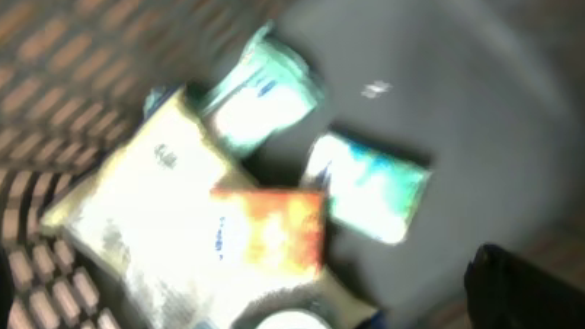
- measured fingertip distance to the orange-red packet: 20 centimetres
